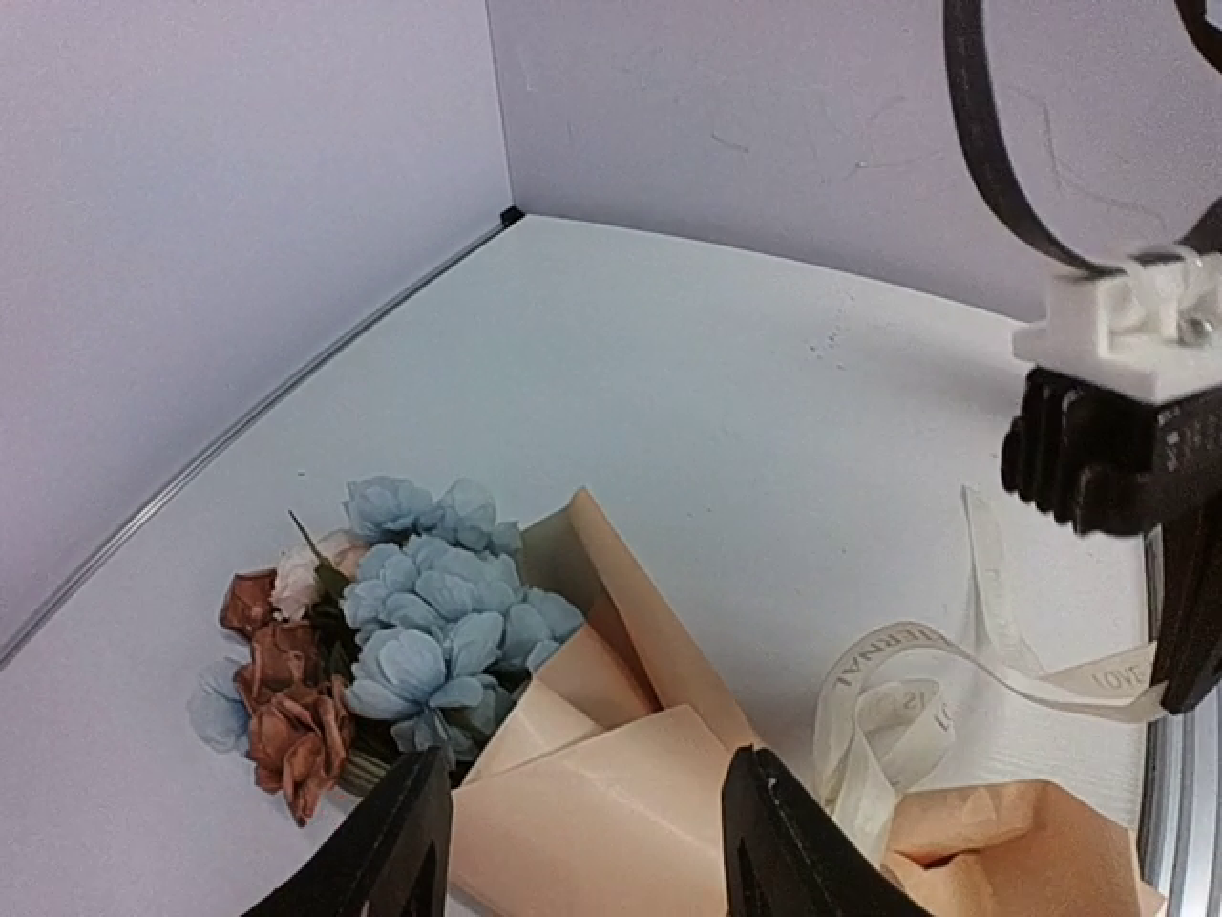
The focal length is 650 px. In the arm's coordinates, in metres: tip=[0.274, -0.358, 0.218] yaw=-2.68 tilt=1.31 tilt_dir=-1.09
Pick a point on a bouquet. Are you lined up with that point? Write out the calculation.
Bouquet: at (611, 784)
Going straight down, the gripper lands at: (625, 906)
Gap right in the image ~ -0.003 m
Gap up in the image ~ 0.039 m
Image right, in the arm's axes = (cos(yaw), sin(yaw)) = (cos(-2.68), sin(-2.68)) = (-0.895, -0.445)
Image up, in the arm's axes = (-sin(yaw), cos(yaw)) = (0.445, -0.895)
Move = gap right * image right + gap up * image up = -0.003 * (-0.895, -0.445) + 0.039 * (0.445, -0.895) = (0.020, -0.034) m
Target = tip + move = (0.274, -0.358) + (0.020, -0.034) = (0.294, -0.392) m
Length of the move = sqrt(0.020**2 + (-0.034)**2) = 0.039 m
Lined up (within 0.02 m)? 0.039 >= 0.02, so no
